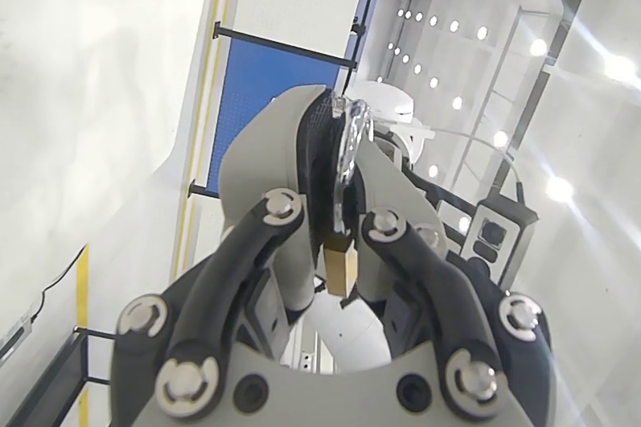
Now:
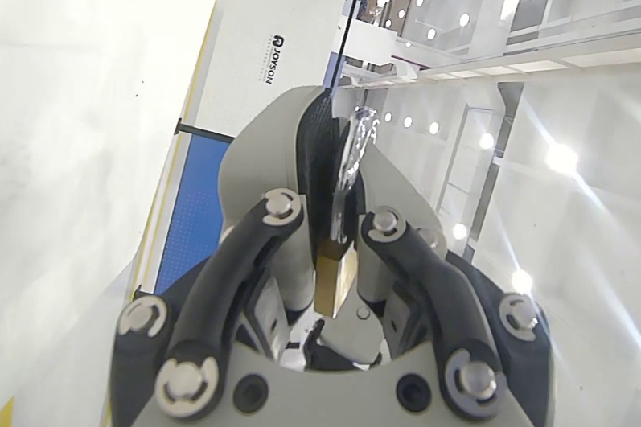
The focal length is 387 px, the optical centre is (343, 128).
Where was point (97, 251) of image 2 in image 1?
[129, 146]
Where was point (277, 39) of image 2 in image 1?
out of view
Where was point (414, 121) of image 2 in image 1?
[461, 26]
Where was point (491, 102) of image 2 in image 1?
[549, 4]
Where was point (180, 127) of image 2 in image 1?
[218, 30]
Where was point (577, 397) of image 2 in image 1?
[602, 299]
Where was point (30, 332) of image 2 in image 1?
[66, 221]
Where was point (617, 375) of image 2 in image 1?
out of view
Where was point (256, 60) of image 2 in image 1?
out of view
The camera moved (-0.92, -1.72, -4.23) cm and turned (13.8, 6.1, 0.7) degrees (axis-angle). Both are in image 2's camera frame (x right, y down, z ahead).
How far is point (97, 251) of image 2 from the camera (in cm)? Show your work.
In image 1: (129, 146)
Lens distortion: too large to triangulate
Depth ~ 46.9 cm
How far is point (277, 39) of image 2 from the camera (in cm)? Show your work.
In image 1: out of view, so can't triangulate
Depth ~ 324.5 cm
